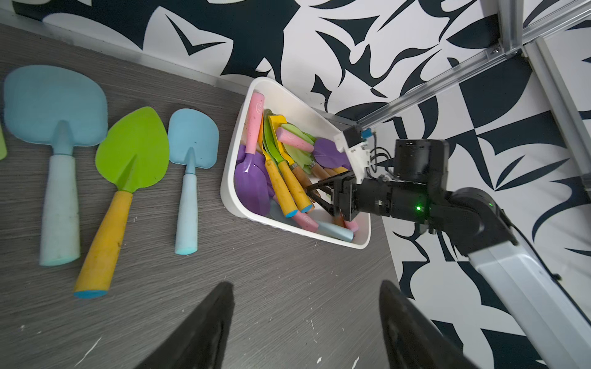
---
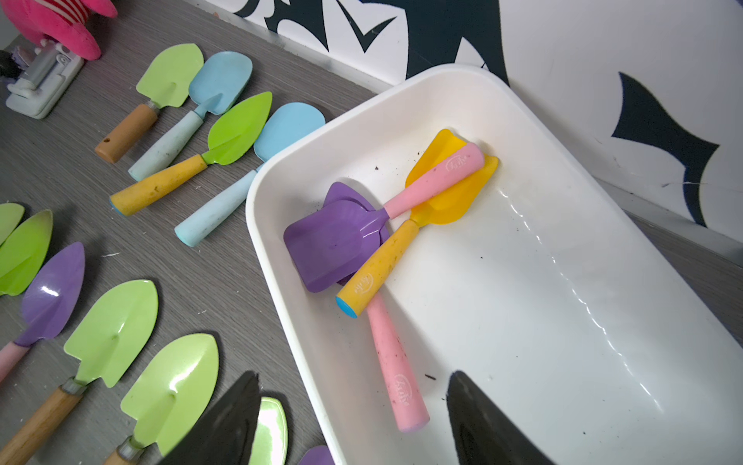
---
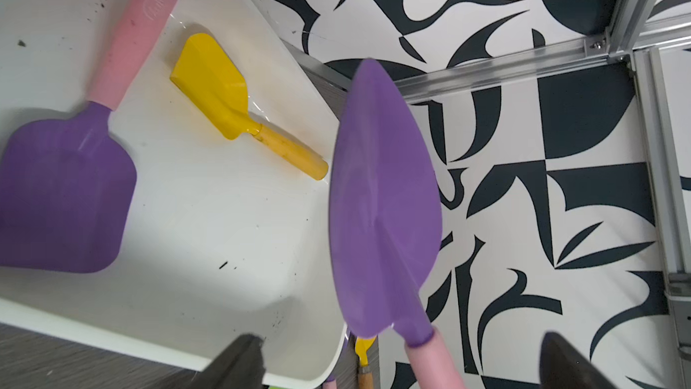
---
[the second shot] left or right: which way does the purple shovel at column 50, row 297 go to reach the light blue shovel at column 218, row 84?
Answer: Right
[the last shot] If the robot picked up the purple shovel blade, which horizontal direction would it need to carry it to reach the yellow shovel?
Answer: Right
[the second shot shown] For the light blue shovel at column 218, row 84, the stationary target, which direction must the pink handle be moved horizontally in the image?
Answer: Left
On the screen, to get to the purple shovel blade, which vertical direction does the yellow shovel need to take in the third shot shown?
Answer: Down
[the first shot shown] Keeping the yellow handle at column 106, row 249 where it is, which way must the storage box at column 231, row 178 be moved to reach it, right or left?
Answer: Left
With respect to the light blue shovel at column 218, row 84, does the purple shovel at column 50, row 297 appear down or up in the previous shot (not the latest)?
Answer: Down
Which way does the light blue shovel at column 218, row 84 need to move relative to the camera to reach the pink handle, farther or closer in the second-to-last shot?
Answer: Closer
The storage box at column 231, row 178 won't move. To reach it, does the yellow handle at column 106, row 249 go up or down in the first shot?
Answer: Up
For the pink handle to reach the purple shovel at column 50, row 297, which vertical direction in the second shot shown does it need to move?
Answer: Down
